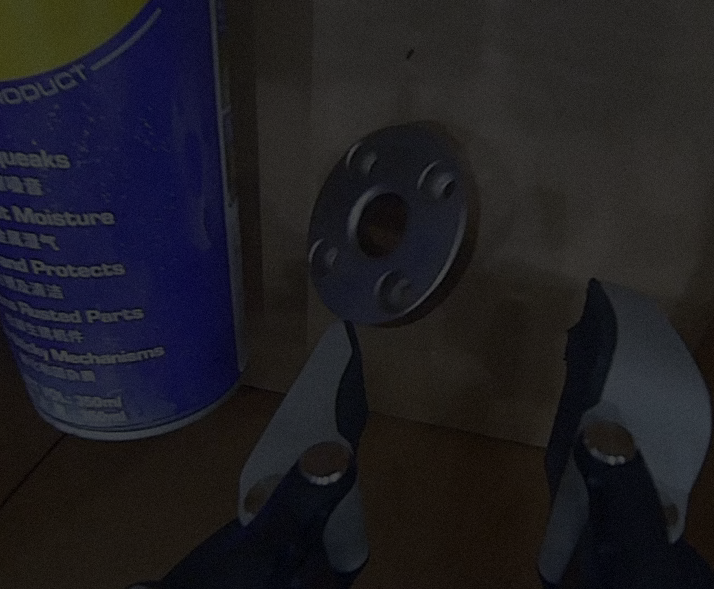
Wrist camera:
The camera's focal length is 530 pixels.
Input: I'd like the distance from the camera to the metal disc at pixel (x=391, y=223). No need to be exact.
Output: approx. 16 cm
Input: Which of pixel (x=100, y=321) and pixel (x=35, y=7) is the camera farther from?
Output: pixel (x=100, y=321)
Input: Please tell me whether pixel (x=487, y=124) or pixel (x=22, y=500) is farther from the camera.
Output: pixel (x=22, y=500)
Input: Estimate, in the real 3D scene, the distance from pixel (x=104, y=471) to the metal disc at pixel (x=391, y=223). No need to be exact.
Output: approx. 13 cm
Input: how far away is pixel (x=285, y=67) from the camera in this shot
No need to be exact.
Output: approx. 16 cm
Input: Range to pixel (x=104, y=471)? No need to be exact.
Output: approx. 19 cm
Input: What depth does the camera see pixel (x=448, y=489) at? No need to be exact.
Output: approx. 19 cm
